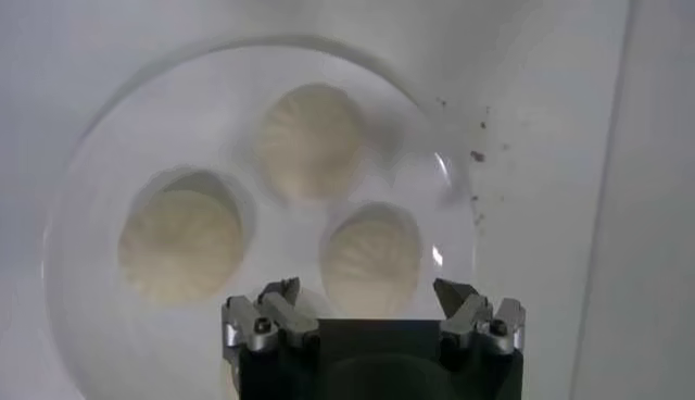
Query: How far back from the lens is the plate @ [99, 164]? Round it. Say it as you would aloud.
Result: twenty-four centimetres
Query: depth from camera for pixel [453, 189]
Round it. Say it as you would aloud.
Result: thirty-one centimetres
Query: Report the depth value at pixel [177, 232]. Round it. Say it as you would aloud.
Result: twenty-six centimetres
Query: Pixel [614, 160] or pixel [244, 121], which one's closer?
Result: pixel [244, 121]
